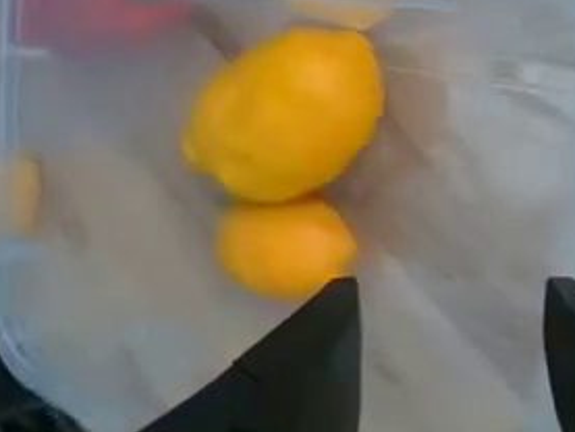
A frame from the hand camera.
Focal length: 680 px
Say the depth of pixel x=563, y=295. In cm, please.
9.3 centimeters
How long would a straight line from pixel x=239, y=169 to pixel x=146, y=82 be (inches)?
6.9 inches
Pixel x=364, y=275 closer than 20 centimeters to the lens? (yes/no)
No
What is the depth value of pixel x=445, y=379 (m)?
0.347 meters
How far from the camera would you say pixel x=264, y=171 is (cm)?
31.8 centimeters
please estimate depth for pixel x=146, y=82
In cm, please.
47.1 centimeters
